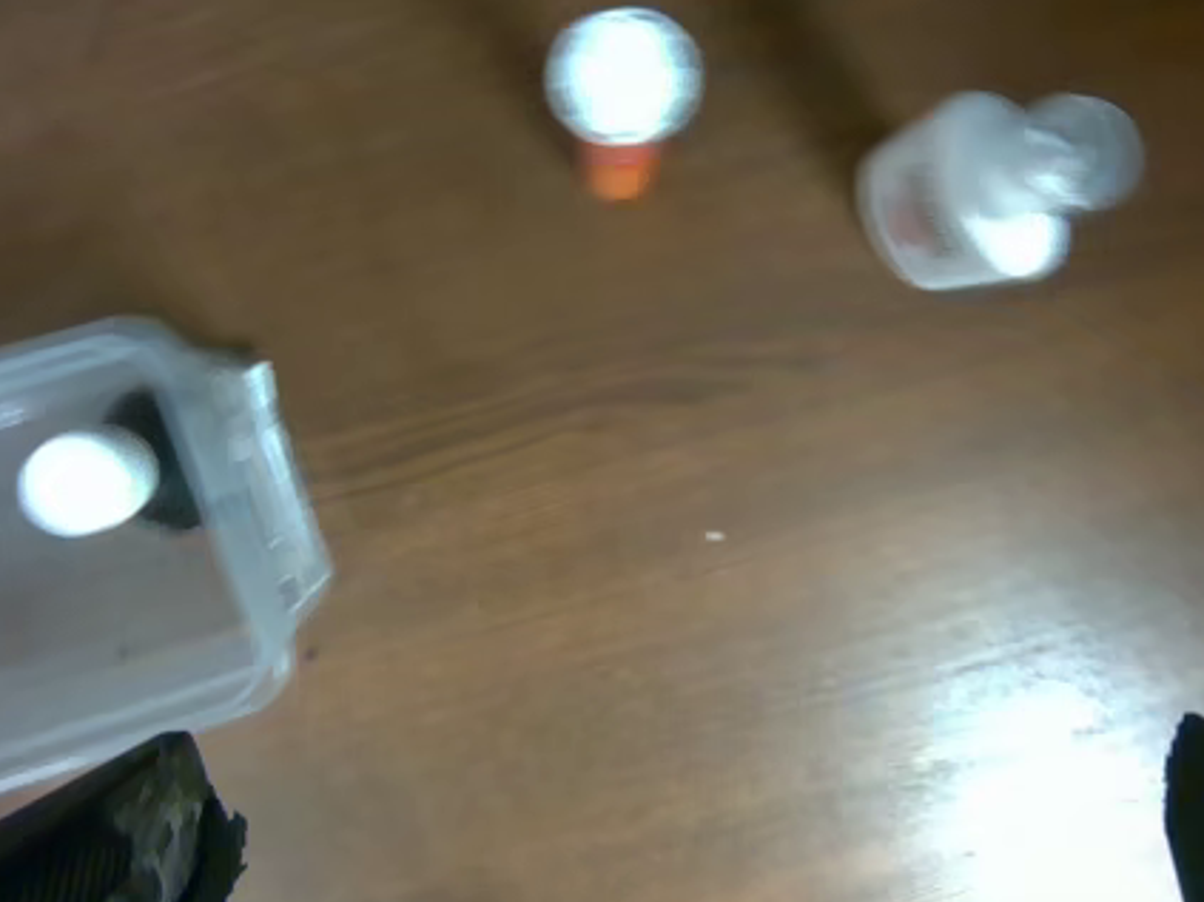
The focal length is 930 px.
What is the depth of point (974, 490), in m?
0.406
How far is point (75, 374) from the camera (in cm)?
29.5
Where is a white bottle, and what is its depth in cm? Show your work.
Location: (974, 183)
Edges: (989, 96), (1013, 279)
Size in pixels = sqrt((1013 - 989)^2 + (279 - 96)^2) = 185 px
Physical size: about 5.8 cm
Depth = focal length * physical size / size in pixels = 930 * 5.8 / 185 = 29.2 cm
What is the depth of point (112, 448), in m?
0.272
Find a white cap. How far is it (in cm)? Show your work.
Location: (86, 479)
Edges: (73, 433), (104, 528)
Size in pixels = sqrt((104 - 73)^2 + (528 - 433)^2) = 100 px
Physical size: about 2.9 cm
Depth = focal length * physical size / size in pixels = 930 * 2.9 / 100 = 27.0 cm
